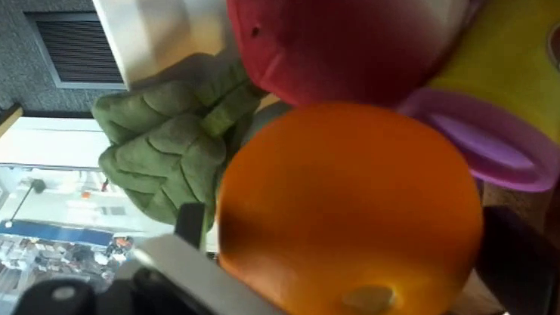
> What is the distance between the camera and the spot at (x=536, y=29)? I need it in centimetres. Number only.
16.3
> What is the distance between the camera and the spot at (x=6, y=144)? I need it in centimetres. Number only.
174.9
> What is the distance between the camera and the spot at (x=311, y=140)? I need it in centimetres. Number only.
14.1
> What is the distance between the camera and the spot at (x=413, y=24)? I need it in centimetres. Number only.
16.3
